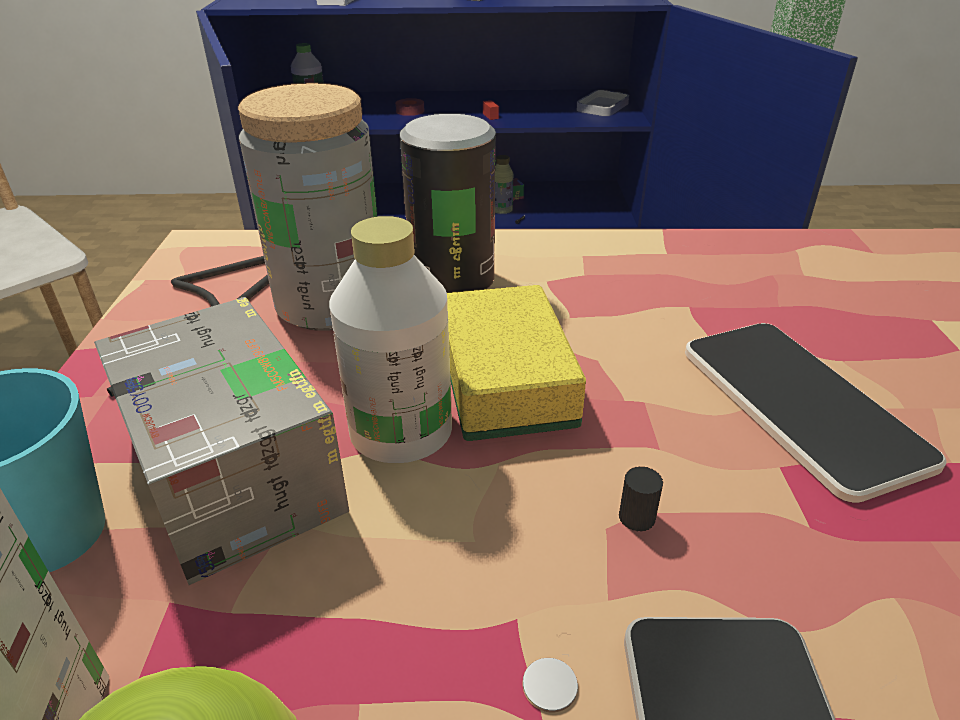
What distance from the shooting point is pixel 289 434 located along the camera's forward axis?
320 mm

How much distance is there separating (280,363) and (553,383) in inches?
5.80

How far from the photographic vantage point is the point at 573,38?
64.39 inches

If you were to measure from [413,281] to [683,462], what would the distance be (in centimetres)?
18.1

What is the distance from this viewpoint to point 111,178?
2.92 m

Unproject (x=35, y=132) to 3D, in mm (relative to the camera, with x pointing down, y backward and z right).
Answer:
(-898, -2802, -1755)

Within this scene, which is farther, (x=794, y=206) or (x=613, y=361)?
(x=794, y=206)

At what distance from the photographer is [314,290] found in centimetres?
47.9

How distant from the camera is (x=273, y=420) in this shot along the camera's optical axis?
323 mm

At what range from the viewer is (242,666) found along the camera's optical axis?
0.984ft

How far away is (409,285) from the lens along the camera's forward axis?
1.141 feet

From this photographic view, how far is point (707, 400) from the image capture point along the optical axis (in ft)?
1.44

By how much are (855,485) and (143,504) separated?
373 mm

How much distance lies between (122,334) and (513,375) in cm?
21.3

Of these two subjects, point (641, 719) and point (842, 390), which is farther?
point (842, 390)

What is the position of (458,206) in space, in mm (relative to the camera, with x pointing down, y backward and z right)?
(-106, -488, -15)

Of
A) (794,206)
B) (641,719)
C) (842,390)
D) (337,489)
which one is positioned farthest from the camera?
(794,206)
